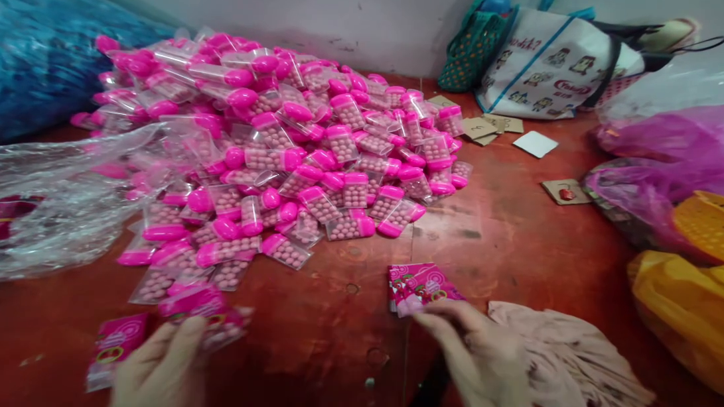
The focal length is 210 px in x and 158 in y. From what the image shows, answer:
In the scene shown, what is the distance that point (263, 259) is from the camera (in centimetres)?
30.6

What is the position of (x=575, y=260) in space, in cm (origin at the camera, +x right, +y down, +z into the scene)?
(34.0, 12.0, 31.8)

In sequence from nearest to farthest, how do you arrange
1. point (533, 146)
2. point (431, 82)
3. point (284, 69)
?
point (284, 69) → point (533, 146) → point (431, 82)

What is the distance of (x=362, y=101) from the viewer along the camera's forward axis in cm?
31.9

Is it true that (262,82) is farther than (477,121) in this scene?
No

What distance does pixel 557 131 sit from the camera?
0.457m

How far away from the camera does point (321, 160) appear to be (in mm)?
301

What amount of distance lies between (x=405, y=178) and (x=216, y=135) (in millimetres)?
277

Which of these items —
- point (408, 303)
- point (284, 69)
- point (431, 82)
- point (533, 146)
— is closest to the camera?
point (408, 303)

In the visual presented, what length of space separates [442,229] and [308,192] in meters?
0.223

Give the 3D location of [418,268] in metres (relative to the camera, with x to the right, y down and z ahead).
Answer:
(0.078, 0.118, 0.290)

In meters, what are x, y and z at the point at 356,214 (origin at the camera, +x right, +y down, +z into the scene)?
(-0.007, 0.022, 0.327)

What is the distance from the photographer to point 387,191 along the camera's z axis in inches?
12.86

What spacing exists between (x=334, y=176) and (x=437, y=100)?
409 millimetres

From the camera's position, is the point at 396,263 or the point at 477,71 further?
the point at 477,71

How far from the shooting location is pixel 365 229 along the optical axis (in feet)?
1.032

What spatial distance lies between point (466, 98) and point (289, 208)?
0.562 meters

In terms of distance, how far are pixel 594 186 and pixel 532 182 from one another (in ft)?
0.285

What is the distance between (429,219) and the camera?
1.122ft

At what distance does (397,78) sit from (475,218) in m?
0.543

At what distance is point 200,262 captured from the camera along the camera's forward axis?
0.878 ft

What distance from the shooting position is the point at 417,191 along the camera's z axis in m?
0.335

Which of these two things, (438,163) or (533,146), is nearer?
(438,163)
